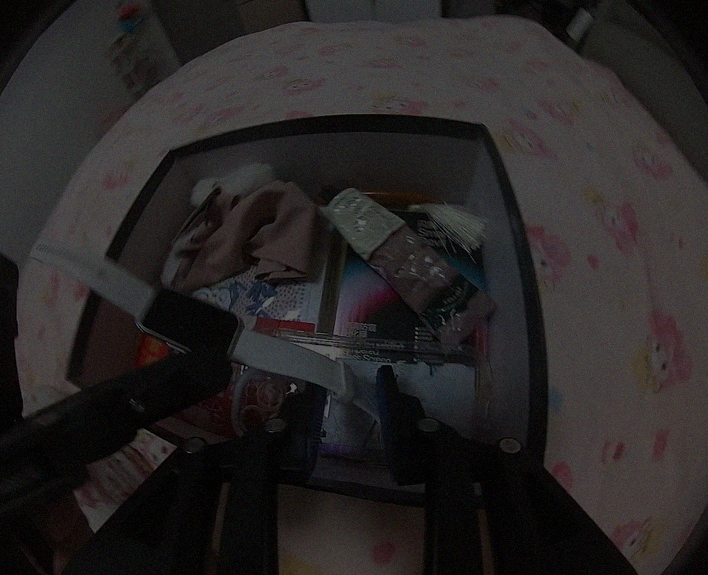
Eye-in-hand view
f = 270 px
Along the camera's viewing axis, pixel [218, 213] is 201 mm out.
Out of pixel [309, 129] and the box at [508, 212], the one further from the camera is pixel [309, 129].
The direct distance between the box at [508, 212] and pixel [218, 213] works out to 213 mm.
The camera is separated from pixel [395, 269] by 162 mm.
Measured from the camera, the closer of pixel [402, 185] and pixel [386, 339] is pixel [386, 339].
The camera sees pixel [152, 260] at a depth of 203 mm.
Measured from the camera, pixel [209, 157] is 205 mm away.
